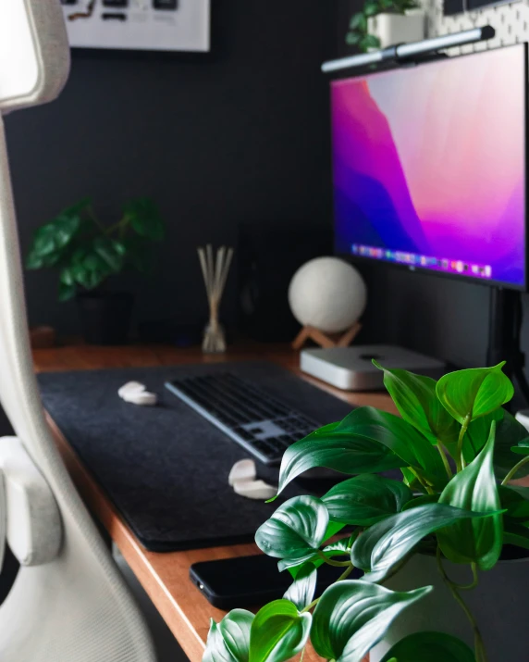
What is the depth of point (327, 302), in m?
1.948
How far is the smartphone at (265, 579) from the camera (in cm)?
80.4
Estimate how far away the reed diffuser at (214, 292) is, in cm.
207.4
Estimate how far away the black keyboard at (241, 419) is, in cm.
139.9
